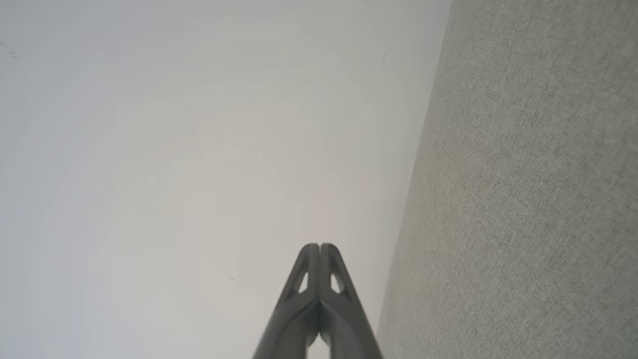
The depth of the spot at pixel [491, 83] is 22.0 cm.
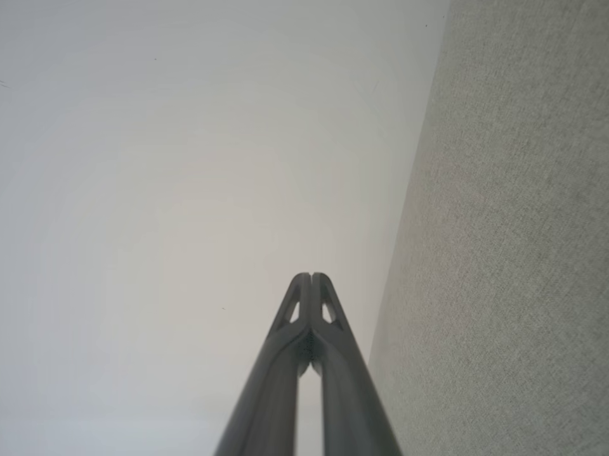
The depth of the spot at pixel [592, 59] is 12.7 cm.
